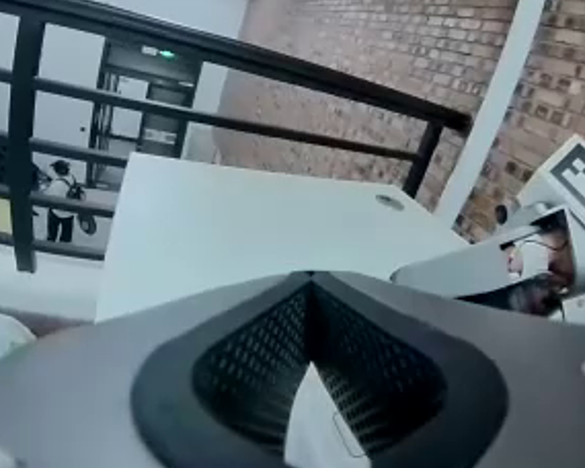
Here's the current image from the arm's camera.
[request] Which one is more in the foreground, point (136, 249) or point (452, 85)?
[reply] Point (136, 249), it seems.
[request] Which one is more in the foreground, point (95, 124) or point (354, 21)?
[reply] Point (354, 21), it seems.
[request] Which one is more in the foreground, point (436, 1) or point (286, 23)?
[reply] Point (436, 1), it seems.
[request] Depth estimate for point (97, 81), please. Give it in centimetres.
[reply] The camera is 477 cm from point (97, 81).
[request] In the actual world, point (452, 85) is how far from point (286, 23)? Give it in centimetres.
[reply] Around 268 cm.
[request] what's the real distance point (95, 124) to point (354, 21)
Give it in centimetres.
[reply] About 587 cm.
